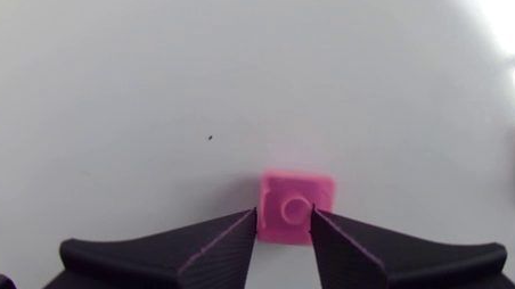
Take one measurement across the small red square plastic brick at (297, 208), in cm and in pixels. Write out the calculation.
Real span ~ 3.1 cm
Edges: (260, 205), (330, 211)
Span in pixels = sqrt((330 - 260)**2 + (211 - 205)**2) = 70 px
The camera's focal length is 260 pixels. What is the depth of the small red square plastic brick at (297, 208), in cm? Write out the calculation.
Distance = focal length * real span / span in pixels = 260 * 3.1 / 70 = 11.5 cm
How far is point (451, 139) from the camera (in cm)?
13.8
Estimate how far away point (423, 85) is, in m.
0.135
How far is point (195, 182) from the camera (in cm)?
12.8
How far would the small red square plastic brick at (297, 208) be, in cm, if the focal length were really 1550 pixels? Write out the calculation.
Distance = focal length * real span / span in pixels = 1550 * 3.1 / 70 = 68.6 cm
